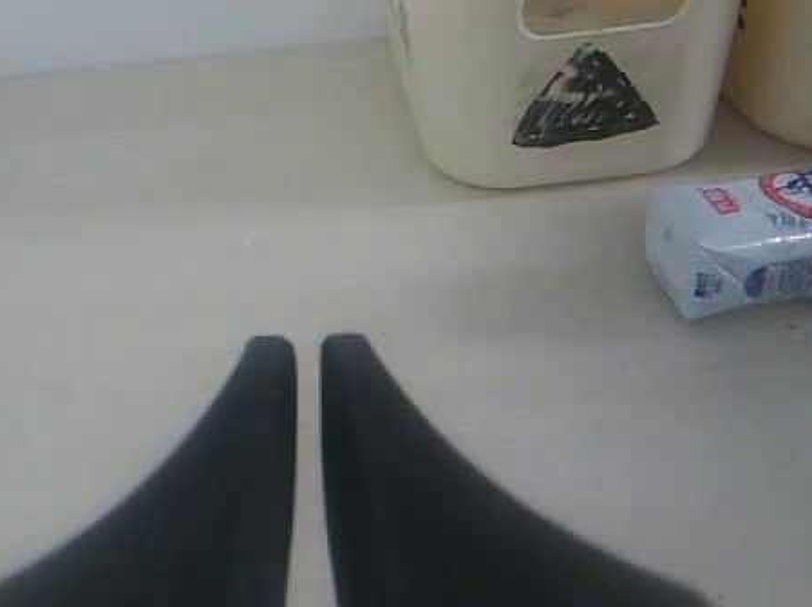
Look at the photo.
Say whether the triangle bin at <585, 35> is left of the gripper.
No.
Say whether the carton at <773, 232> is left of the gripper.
No.
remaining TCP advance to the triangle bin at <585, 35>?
Around 31.9 cm.
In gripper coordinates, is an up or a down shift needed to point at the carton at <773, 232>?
Down.
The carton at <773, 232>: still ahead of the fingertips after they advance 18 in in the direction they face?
No.
